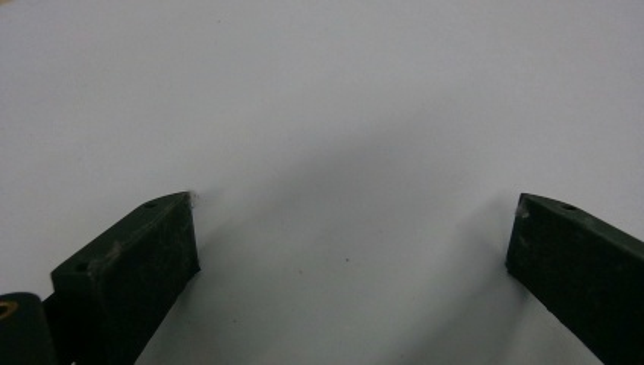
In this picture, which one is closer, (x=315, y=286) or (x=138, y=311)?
(x=138, y=311)

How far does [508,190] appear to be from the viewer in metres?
0.107

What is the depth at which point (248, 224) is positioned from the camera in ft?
0.339

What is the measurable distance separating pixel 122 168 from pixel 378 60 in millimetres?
105

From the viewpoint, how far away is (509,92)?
0.126m

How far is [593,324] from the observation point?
64mm

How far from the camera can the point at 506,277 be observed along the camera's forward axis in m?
0.095

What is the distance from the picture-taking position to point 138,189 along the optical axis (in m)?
0.109

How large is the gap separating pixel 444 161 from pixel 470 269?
0.037 m

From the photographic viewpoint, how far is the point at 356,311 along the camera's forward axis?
0.091 m

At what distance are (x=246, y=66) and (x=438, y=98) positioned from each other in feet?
0.252

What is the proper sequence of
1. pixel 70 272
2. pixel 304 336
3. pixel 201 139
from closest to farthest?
pixel 70 272 → pixel 304 336 → pixel 201 139

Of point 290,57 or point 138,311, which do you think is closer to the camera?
point 138,311

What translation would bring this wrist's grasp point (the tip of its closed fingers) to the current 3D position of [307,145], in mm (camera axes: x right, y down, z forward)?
(-15, -21, 3)

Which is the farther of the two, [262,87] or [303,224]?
[262,87]

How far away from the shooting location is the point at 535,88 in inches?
5.00

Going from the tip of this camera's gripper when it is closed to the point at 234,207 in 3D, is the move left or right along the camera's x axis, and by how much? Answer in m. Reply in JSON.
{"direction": "left", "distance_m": 0.038}

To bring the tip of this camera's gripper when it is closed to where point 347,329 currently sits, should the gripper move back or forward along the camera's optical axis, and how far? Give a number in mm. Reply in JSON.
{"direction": "back", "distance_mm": 24}

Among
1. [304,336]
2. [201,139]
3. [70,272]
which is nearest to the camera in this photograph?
[70,272]

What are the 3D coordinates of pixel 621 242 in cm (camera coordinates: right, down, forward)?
(5.5, 1.1, 6.0)

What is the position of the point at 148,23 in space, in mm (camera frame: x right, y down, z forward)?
(-78, -71, 146)

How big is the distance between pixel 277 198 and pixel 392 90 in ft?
0.202

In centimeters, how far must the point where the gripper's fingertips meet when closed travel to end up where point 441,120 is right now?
4.6

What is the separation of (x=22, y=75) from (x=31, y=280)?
0.291 ft

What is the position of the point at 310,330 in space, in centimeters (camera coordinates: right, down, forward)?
(-0.3, 4.0, 8.9)

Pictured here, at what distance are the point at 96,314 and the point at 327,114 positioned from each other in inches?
3.60

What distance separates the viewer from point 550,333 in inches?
3.47
